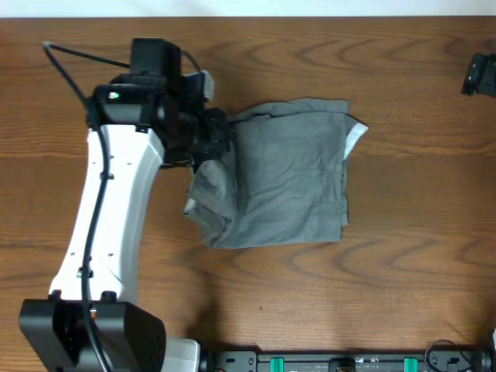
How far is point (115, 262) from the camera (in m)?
0.422
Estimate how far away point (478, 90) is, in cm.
74.1
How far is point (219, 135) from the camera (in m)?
0.659
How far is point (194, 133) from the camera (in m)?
0.628
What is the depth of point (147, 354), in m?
0.447
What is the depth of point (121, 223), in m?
0.439
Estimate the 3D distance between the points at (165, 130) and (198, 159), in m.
0.153
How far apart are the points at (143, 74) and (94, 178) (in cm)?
15.9
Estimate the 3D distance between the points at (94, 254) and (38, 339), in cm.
8.3
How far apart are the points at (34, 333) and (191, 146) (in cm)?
30.5
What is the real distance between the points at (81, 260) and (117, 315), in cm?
6.4
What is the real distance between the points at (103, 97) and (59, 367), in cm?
26.7
